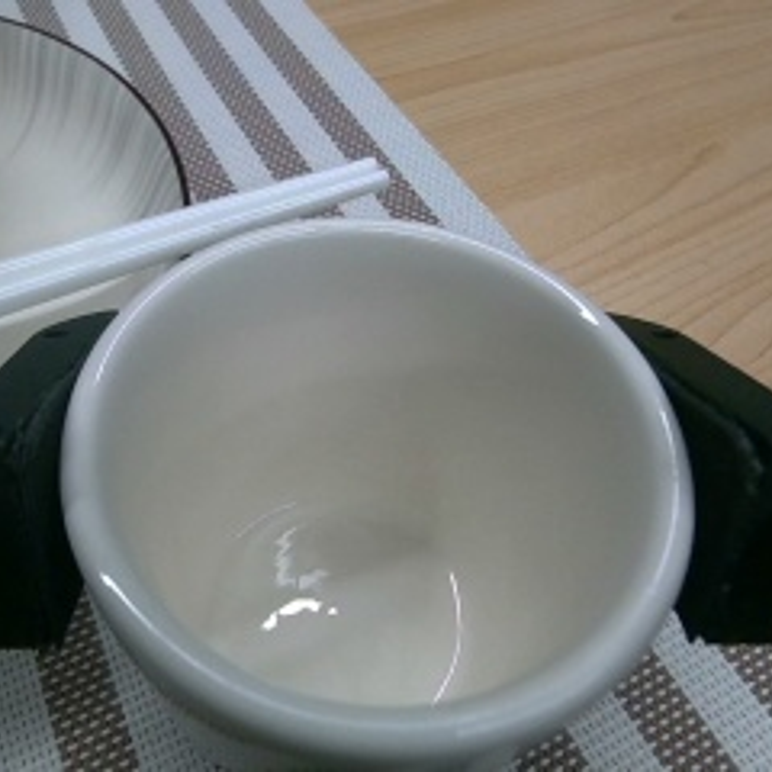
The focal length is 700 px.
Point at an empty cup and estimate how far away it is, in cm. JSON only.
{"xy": [384, 371], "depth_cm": 10.7}
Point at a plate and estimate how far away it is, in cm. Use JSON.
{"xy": [62, 178], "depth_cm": 17.7}
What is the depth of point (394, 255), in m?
0.10
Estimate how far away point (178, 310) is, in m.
0.09
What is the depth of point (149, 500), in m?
0.10
